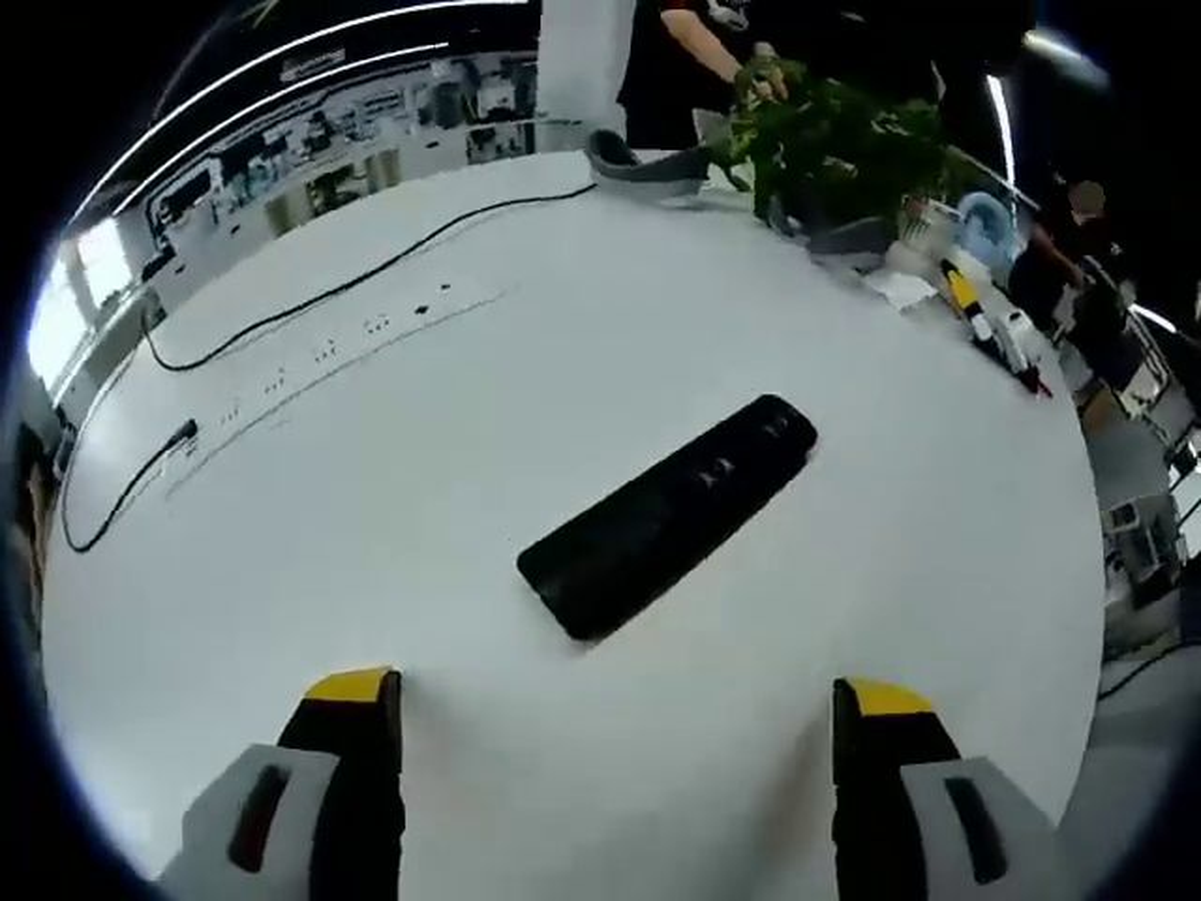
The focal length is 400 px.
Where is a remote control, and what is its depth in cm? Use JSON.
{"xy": [667, 515], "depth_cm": 14.8}
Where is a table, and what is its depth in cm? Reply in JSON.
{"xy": [376, 470], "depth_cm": 16.1}
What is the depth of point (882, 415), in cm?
22.6
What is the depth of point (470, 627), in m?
0.129
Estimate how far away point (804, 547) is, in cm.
16.3
